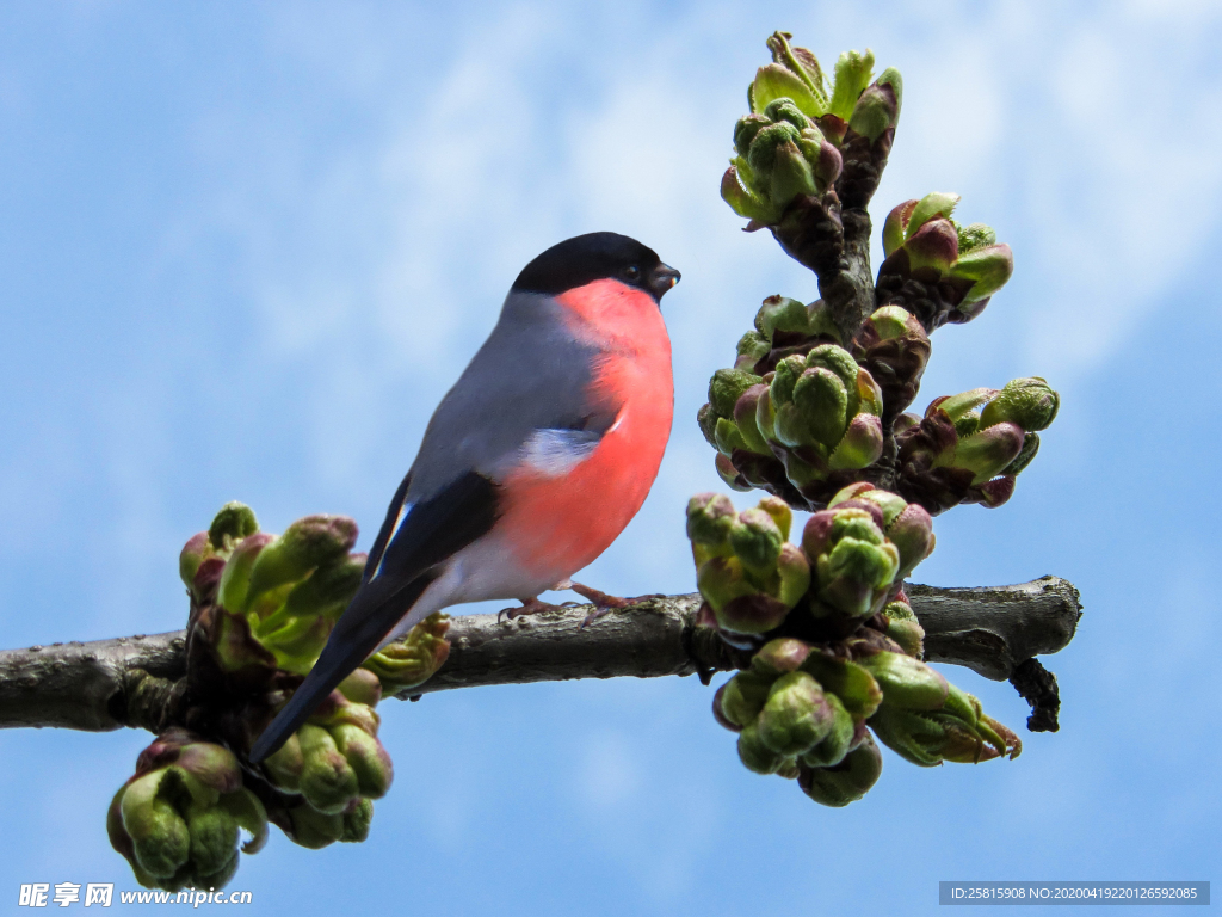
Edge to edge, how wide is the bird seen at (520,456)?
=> About 2.1 in
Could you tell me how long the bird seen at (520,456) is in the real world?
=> About 6.0 in
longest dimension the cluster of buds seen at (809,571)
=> About 1.9 in
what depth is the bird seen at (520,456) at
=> About 14.9 in
